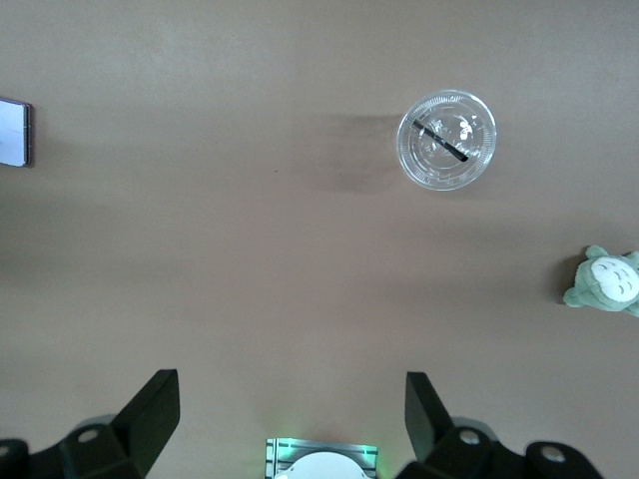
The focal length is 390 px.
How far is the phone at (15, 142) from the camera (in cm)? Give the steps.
Real size ≈ 8.5 cm
Edges: (15, 102), (15, 166)
Apparent size = 166 − 102 = 64 px
Distance = focal length × real size ÷ apparent size = 390 × 8.5 ÷ 64 = 51.8 cm
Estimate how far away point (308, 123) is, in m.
0.515
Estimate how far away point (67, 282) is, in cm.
59.8
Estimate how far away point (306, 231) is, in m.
0.560
